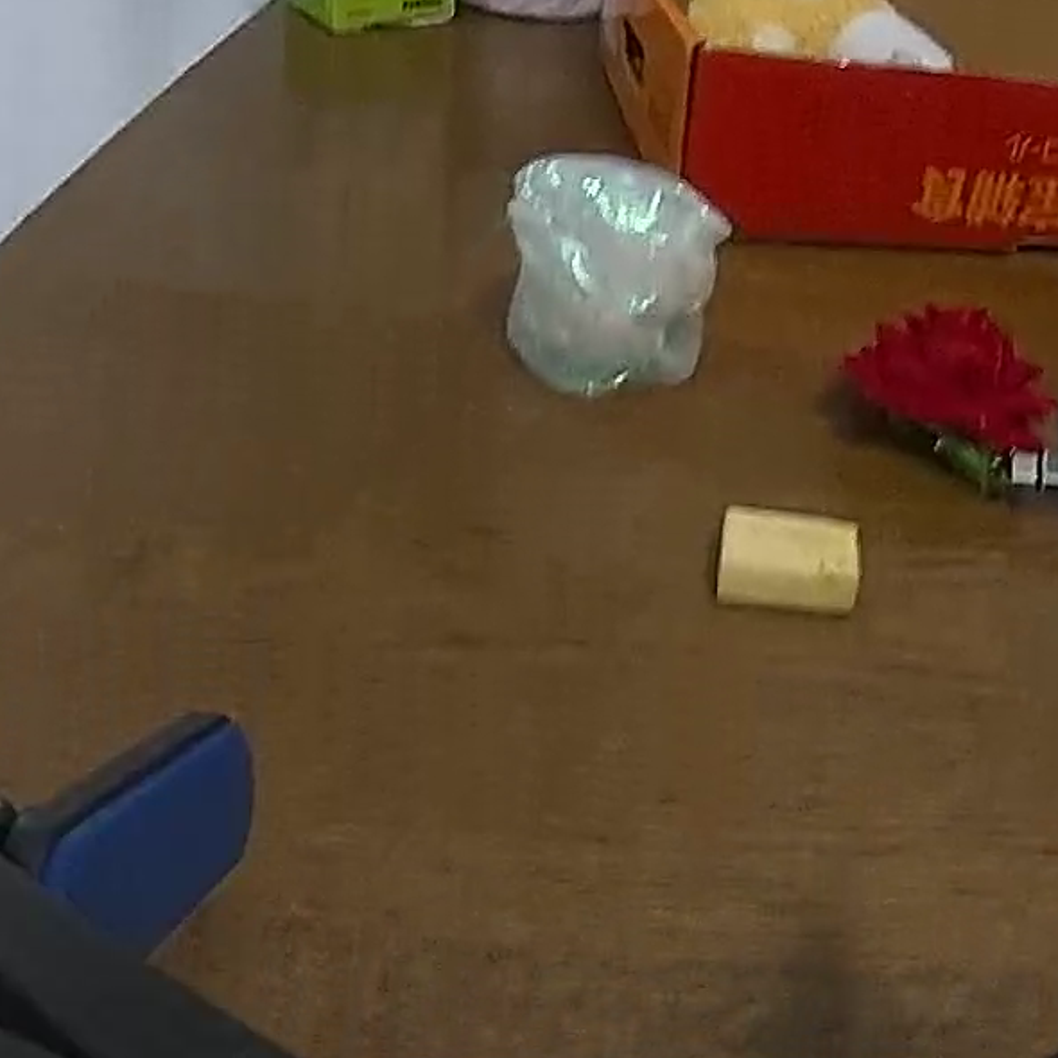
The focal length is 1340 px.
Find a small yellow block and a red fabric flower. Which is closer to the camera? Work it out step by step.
Small yellow block: at (786, 562), depth ≈ 29.5 cm
Red fabric flower: at (947, 373), depth ≈ 34.5 cm
Comparison: 29.5 < 34.5
Answer: small yellow block
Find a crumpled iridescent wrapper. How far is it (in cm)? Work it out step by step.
Location: (607, 296)
Edge pixels: (575, 395), (632, 160)
Size in the image = √((632 - 575)² + (395 - 160)²) = 242 px
Physical size ≈ 6.7 cm
Depth = focal length × physical size / size in the image = 1340 × 6.7 / 242 = 37.1 cm
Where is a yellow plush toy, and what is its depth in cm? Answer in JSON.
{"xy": [804, 9], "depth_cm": 58.9}
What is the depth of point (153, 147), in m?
0.500
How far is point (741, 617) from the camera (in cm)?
29.5
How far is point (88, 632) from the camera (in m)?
0.263
